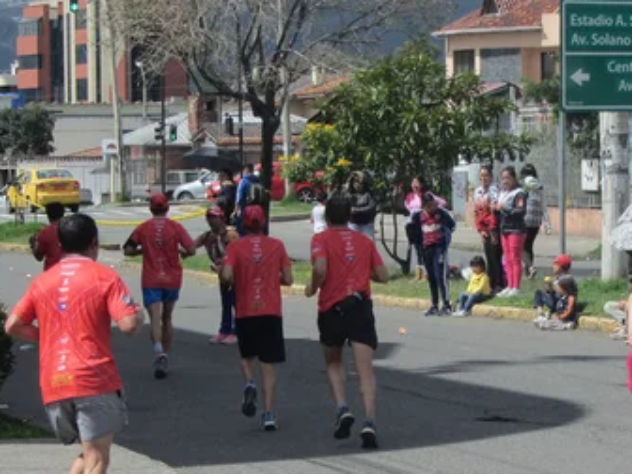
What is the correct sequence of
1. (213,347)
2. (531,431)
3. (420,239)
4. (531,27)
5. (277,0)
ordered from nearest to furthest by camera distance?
(531,431) → (213,347) → (420,239) → (277,0) → (531,27)

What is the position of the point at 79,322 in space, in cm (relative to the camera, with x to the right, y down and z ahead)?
(-115, 42, 860)

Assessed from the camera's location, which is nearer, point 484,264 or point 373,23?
point 484,264

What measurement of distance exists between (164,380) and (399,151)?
441 inches

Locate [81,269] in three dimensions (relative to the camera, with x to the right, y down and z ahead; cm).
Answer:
(-115, 16, 869)

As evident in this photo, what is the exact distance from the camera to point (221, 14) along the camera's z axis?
35.2 meters

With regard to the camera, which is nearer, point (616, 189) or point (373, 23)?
point (616, 189)

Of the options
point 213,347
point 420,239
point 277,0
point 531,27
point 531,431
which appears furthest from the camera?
point 531,27

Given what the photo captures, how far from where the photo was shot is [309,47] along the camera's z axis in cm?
3553

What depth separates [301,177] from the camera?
27.9 metres

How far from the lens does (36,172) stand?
221 ft

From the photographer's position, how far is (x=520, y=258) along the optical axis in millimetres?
23432

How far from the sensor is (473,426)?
43.5 ft

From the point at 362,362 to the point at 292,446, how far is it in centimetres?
78

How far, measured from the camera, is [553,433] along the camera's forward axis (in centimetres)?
1278

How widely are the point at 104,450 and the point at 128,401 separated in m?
6.55

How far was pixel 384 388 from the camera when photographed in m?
15.6

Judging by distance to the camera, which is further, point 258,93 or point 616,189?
point 258,93

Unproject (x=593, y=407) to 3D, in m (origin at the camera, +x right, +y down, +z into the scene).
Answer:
(2.25, 1.38, 14.15)

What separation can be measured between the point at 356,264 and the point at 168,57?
23.6 m

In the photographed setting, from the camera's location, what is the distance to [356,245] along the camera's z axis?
12592 millimetres

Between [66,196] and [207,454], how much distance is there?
170 ft

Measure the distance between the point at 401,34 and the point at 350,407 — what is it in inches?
1058
